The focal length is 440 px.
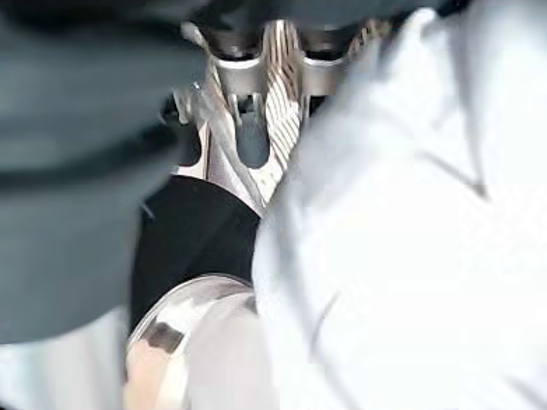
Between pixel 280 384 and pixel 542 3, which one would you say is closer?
pixel 542 3

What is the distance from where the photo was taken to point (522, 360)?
72 millimetres

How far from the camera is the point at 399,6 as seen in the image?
8.0 centimetres

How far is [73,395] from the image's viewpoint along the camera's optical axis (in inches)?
2.71

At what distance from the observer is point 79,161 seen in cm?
5.4

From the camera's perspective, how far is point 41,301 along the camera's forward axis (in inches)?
2.35

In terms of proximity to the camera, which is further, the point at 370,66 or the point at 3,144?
the point at 370,66

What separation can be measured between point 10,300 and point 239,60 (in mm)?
91

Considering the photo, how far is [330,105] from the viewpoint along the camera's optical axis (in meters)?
0.094

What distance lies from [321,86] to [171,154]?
7.8 centimetres

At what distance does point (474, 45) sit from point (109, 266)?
64mm

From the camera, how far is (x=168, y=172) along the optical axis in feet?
0.215

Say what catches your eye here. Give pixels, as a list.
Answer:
- white cloth (490, 252)

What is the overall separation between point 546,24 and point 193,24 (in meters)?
0.052

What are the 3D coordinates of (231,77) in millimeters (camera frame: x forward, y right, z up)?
(135, -12, 36)

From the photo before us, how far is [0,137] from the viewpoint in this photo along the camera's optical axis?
0.049 meters

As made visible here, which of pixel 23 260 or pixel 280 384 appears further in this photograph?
pixel 280 384

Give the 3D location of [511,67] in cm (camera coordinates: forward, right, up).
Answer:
(7.0, 3.5, 2.0)
